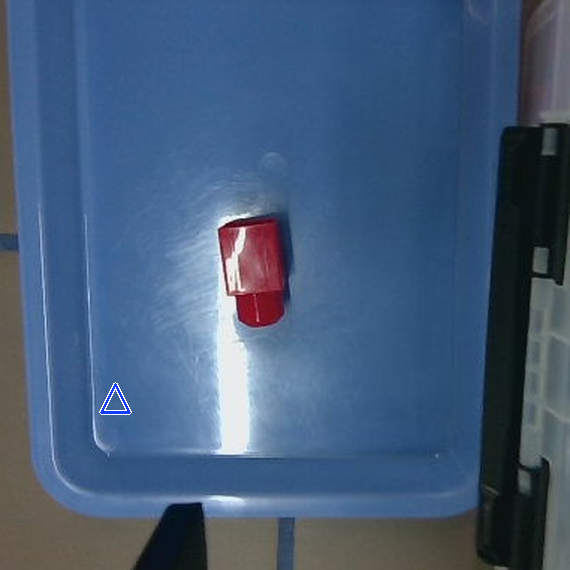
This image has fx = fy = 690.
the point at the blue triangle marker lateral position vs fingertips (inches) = left by 6.1
